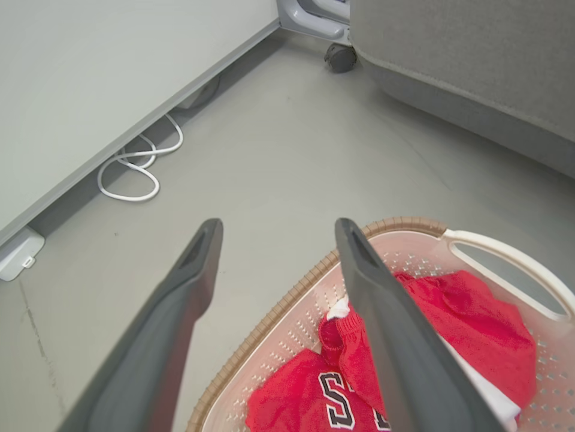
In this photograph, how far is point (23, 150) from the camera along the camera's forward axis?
42.3 centimetres

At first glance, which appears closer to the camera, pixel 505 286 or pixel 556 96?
pixel 505 286

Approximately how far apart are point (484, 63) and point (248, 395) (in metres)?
0.437

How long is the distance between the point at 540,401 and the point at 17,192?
0.706m

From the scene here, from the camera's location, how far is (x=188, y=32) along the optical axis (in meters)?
0.504

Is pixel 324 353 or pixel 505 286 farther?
pixel 324 353

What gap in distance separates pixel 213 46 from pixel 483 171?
0.528 metres

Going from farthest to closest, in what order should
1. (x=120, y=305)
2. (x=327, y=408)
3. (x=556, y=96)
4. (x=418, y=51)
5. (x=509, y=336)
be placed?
(x=120, y=305) > (x=418, y=51) > (x=556, y=96) > (x=327, y=408) > (x=509, y=336)

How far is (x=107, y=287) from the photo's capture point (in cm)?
46.6

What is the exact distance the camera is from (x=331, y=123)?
1.802ft

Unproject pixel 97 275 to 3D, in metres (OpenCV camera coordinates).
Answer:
(-0.312, 0.097, 0.480)

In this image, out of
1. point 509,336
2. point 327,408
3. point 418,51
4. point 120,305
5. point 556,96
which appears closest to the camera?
point 509,336

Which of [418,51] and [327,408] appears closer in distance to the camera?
[327,408]

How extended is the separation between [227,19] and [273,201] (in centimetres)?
36.7

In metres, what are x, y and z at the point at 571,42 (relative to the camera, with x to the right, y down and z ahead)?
(0.266, -0.162, 0.253)

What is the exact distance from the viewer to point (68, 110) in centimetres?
43.8

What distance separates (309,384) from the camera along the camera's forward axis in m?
0.289

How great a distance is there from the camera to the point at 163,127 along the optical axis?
0.625 meters

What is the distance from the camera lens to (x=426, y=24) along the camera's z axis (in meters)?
0.341

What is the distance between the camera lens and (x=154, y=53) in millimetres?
482

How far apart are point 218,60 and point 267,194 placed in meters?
0.307

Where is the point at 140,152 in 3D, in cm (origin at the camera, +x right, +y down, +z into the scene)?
(-29.2, -12.6, 57.7)

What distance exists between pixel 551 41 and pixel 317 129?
34.8 cm
